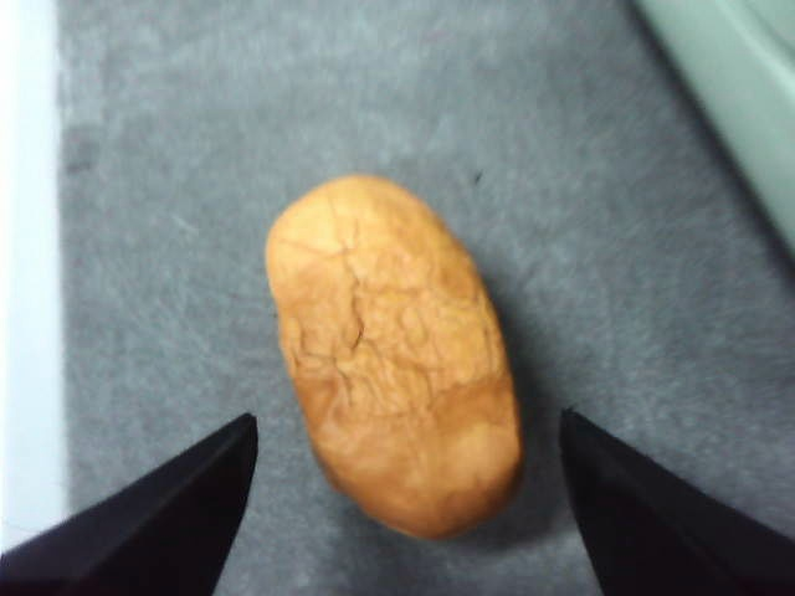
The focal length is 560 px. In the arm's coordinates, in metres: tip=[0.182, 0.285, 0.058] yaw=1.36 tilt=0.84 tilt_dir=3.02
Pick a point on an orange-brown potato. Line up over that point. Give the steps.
Orange-brown potato: pixel (391, 349)
Going straight down, the gripper lands at: (411, 430)
Offset right in the image ≈ -0.003 m
Offset up in the image ≈ 0.015 m
Image right, in the arm's axes = (cos(yaw), sin(yaw)) = (cos(1.36), sin(1.36)) = (0.209, 0.978)
Image up, in the arm's axes = (-sin(yaw), cos(yaw)) = (-0.978, 0.209)
Move = offset right × image right + offset up × image up = -0.003 × (0.209, 0.978) + 0.015 × (-0.978, 0.209) = (-0.015, 0.000) m
Goal = tip + move = (0.182, 0.285) + (-0.015, 0.000) = (0.167, 0.285) m
Distance to move = √((-0.015)² + 0.000²) = 0.015 m
Lined up to begin with (within 0.02 m)? 0.015 < 0.02, so yes
